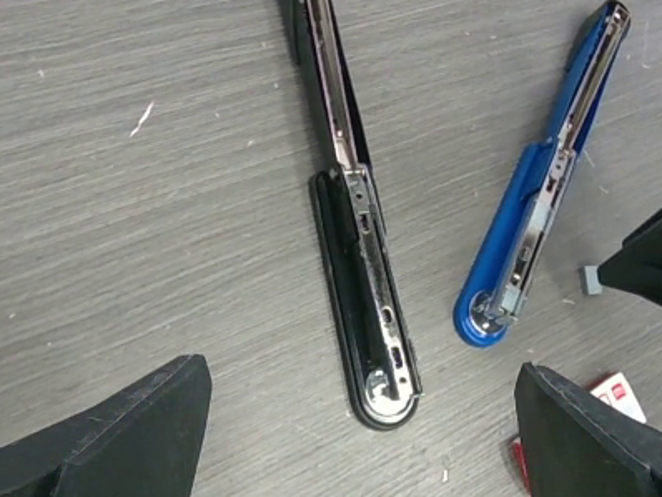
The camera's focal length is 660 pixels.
the blue stapler at (493, 295) grasp width = 36 mm.
the blue stapler at (493, 295) camera range = 406 mm.
